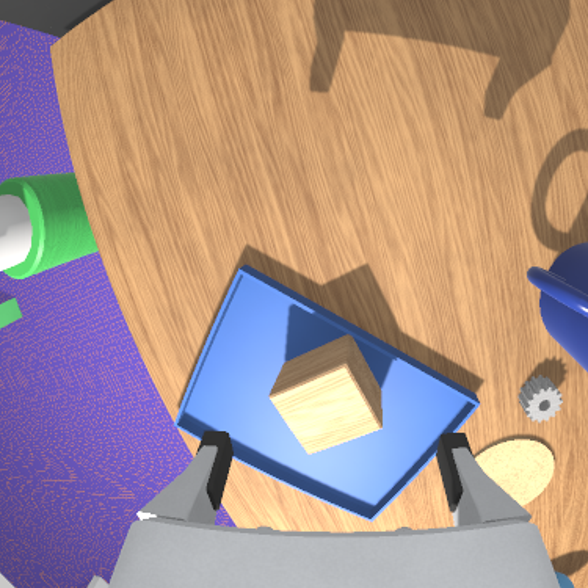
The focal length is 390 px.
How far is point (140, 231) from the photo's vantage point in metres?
0.274

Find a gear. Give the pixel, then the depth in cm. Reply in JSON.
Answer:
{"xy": [537, 394], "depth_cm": 22.9}

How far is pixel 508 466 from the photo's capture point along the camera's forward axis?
0.876 ft

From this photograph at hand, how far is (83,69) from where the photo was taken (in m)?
0.246

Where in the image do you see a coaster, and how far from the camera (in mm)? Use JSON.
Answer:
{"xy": [518, 466], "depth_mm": 265}

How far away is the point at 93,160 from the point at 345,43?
0.203m

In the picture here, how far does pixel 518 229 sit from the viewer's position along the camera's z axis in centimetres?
22.2

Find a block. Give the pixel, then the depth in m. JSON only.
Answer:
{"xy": [328, 395], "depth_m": 0.223}

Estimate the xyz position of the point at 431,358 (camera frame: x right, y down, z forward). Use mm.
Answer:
(98, 45, 258)

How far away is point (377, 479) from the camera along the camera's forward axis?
0.294 m

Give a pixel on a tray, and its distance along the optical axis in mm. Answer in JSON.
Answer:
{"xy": [262, 435], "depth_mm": 301}

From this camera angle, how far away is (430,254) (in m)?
0.239

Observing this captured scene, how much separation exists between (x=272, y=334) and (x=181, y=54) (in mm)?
215

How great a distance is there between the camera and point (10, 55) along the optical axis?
95.8 centimetres

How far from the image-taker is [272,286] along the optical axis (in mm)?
252

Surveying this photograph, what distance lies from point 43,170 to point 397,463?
1316 mm

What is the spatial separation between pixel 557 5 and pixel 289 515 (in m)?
0.484

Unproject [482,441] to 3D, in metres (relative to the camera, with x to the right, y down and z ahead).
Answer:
(0.151, 0.119, 0.269)
